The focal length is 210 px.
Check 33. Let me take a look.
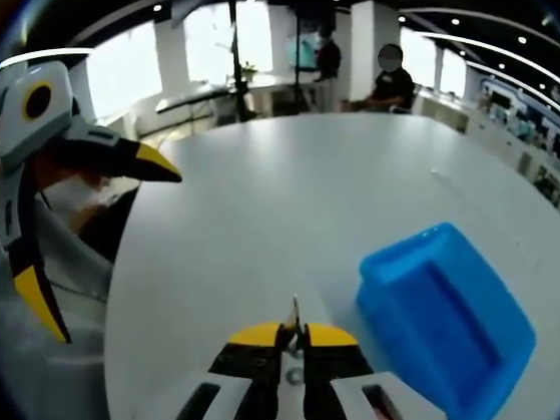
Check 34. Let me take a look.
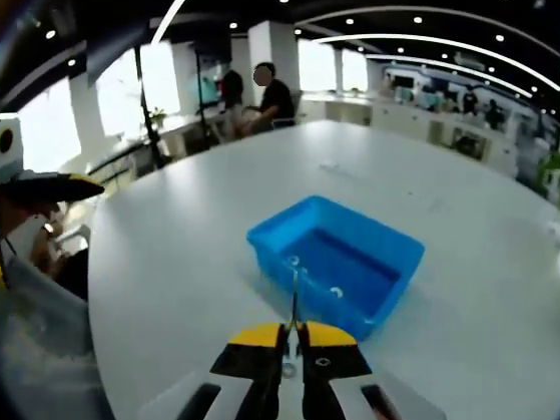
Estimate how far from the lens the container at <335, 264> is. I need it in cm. 25.7
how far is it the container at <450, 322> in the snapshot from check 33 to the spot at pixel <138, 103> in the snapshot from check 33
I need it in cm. 432.4
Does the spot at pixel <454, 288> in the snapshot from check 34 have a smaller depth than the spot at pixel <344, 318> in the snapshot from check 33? no
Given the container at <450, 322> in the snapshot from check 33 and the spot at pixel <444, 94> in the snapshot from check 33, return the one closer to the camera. container at <450, 322> in the snapshot from check 33
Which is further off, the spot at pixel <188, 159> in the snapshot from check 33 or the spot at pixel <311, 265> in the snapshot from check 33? spot at pixel <188, 159> in the snapshot from check 33
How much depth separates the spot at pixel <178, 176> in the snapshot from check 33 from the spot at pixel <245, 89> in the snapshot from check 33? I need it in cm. 59.1
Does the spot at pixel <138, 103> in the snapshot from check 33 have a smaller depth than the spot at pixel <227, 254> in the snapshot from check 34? no
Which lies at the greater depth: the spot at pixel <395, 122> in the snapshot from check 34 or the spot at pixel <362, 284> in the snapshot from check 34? spot at pixel <395, 122> in the snapshot from check 34
